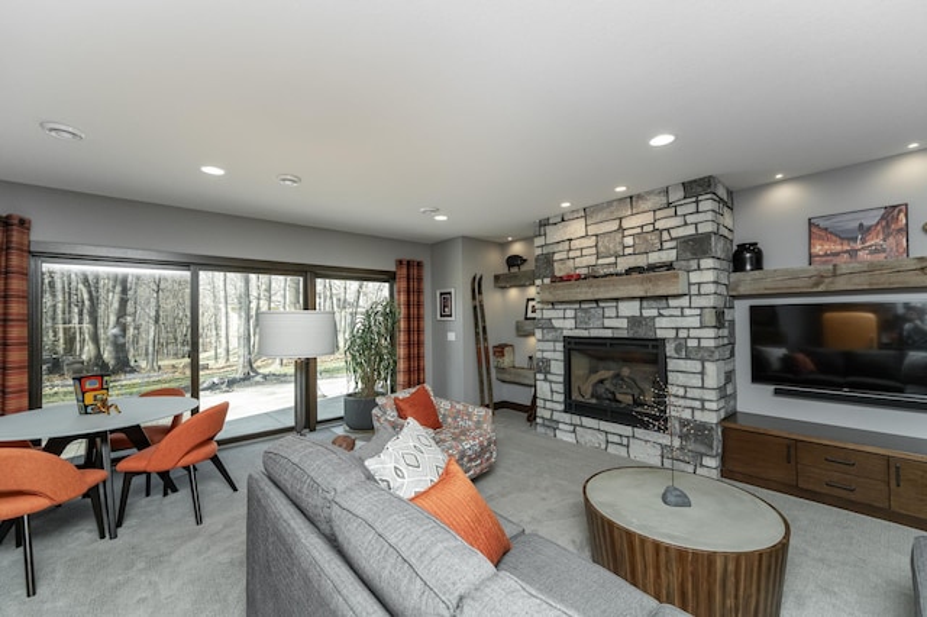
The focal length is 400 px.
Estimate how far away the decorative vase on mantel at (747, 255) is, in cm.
341.0
